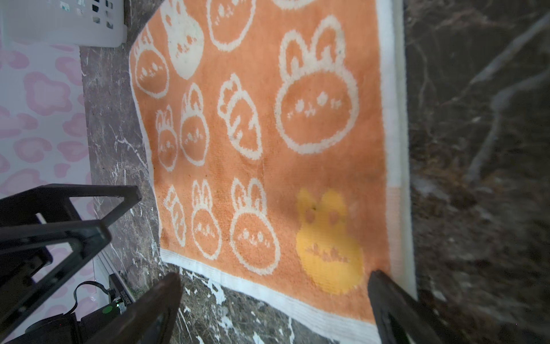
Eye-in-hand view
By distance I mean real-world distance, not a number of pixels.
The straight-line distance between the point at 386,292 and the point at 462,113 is 7 cm.
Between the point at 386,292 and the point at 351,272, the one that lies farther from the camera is the point at 351,272.
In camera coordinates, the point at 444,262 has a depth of 8 cm.
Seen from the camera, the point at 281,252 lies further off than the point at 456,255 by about 5 cm.
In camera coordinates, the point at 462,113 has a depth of 8 cm.
